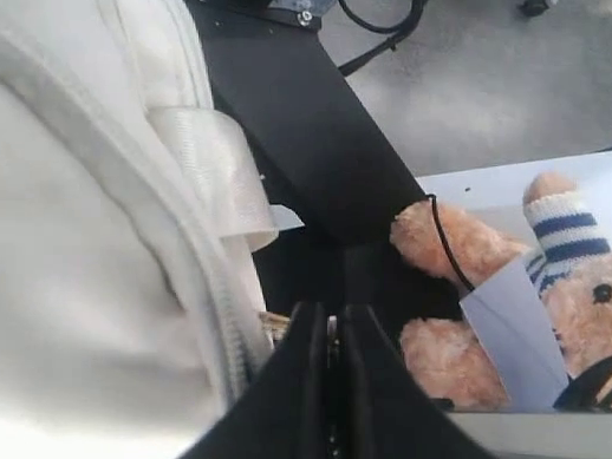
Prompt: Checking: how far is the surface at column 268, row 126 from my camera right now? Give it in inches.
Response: 15.4 in

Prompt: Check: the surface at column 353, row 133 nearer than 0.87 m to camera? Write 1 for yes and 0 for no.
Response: 1

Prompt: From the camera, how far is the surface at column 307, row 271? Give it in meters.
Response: 0.504 m

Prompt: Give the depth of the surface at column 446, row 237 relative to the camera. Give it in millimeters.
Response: 465 mm

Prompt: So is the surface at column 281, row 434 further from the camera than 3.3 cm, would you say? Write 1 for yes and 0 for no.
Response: 1

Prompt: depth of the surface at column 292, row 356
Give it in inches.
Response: 3.7 in

